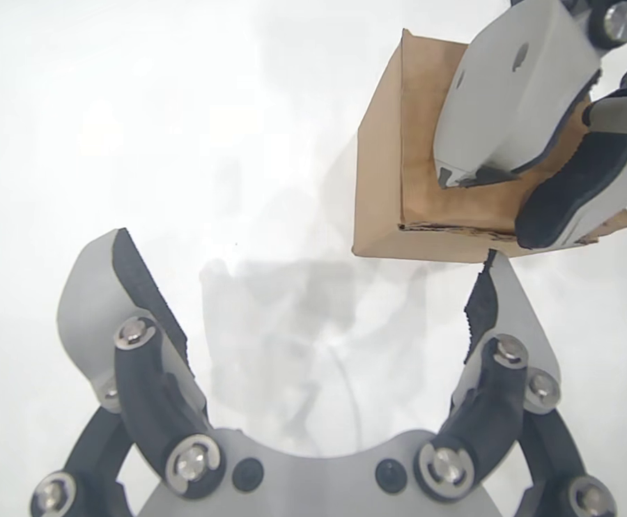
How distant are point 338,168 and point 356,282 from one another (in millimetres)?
69

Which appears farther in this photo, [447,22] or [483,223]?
[447,22]

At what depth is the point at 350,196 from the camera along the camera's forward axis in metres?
0.197

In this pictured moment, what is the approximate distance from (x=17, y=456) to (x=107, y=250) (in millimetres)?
161

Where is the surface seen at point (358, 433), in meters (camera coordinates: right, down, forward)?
(0.024, 0.095, 0.184)

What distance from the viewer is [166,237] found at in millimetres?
185

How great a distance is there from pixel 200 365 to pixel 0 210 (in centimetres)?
13.9

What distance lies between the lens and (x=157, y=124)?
0.190m

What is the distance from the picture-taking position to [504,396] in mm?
68

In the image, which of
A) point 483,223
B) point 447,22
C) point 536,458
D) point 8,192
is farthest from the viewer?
point 447,22

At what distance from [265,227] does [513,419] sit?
150mm

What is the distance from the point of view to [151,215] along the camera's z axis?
0.185 m

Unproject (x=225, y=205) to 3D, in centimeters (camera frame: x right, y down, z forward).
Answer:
(-5.0, -3.0, 19.0)

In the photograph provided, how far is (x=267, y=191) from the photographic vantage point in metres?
0.193

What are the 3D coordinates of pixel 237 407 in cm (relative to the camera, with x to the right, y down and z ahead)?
(-4.0, 7.8, 18.0)

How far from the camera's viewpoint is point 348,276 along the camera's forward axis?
0.629 feet

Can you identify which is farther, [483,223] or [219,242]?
[219,242]

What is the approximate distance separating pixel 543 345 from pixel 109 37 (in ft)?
0.868

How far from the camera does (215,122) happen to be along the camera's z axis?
19.4cm

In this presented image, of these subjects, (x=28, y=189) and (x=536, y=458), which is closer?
(x=536, y=458)

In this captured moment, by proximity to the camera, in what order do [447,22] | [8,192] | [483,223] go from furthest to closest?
[447,22]
[8,192]
[483,223]

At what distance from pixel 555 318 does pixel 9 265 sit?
315 millimetres

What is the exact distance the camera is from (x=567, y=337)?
20.0cm
